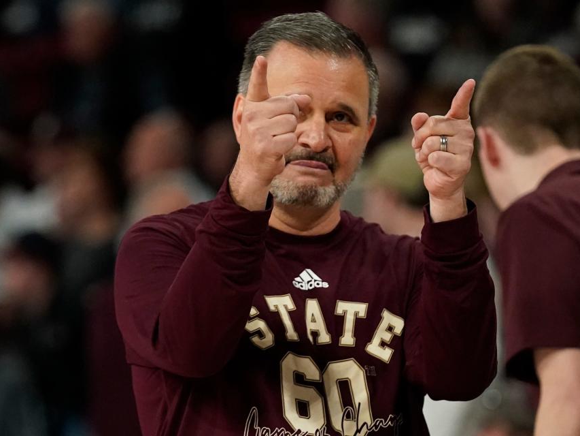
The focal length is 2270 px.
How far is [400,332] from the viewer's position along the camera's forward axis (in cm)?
537

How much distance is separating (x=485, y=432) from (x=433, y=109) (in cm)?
392

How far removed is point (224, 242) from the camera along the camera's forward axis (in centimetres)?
463

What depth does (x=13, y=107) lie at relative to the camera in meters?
18.2

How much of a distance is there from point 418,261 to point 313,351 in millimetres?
527

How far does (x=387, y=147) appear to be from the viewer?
1116 cm

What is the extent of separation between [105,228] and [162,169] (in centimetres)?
103

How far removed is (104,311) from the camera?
1104 centimetres

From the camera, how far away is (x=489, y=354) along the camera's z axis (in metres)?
5.16

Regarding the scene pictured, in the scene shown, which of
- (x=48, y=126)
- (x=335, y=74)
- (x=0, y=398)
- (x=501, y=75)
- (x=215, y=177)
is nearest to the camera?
(x=335, y=74)

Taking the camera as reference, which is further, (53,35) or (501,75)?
(53,35)

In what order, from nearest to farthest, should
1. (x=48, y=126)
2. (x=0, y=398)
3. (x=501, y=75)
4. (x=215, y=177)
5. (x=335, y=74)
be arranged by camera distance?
(x=335, y=74) → (x=501, y=75) → (x=0, y=398) → (x=215, y=177) → (x=48, y=126)

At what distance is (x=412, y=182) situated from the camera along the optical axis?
9296 millimetres

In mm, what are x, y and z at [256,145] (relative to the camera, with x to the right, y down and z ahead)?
(-69, -147, 4625)

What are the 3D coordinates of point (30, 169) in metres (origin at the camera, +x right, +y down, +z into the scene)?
(-1.95, -0.36, 17.06)

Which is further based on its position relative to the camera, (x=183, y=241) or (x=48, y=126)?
(x=48, y=126)

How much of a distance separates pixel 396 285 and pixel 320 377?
0.40 metres

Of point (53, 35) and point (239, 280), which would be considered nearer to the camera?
point (239, 280)

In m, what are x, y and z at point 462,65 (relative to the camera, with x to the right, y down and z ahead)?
(1.08, -0.96, 14.27)

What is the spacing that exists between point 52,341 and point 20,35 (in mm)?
6819

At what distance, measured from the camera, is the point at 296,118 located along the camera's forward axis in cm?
472

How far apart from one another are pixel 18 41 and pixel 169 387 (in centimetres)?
1407

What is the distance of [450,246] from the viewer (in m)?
4.95
